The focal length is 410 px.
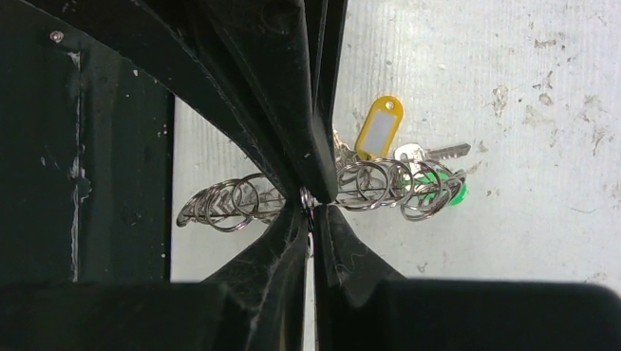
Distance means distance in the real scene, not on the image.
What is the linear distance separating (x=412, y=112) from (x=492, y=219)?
95mm

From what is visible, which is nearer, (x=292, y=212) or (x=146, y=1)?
(x=146, y=1)

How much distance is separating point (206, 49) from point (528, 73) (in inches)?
10.18

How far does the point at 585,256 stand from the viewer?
291 millimetres

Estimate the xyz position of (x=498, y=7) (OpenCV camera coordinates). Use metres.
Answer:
(0.130, -0.116, 0.277)

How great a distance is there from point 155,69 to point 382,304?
82mm

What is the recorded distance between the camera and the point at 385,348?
40 mm

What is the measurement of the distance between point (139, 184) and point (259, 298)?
0.820 feet

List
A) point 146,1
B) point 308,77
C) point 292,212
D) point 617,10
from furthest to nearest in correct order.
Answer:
point 617,10
point 292,212
point 308,77
point 146,1

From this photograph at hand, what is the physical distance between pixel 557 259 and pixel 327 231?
0.25 meters

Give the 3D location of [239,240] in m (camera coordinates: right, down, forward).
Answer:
(-0.050, 0.046, 0.296)

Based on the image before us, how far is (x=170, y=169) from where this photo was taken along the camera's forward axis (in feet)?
0.96

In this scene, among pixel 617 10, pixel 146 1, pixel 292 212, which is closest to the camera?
pixel 146 1

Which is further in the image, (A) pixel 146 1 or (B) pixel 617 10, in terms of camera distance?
(B) pixel 617 10

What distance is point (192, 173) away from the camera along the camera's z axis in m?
0.29

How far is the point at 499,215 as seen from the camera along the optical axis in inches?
11.41

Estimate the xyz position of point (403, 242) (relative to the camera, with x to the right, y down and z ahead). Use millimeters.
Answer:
(66, 47, 292)

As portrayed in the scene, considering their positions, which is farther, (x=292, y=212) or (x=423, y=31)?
(x=423, y=31)

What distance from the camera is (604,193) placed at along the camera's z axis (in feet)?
0.94

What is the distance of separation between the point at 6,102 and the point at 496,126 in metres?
0.34

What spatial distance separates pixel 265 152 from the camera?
0.12 metres

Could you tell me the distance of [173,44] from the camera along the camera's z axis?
91 mm

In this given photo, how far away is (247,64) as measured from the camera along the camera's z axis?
98mm
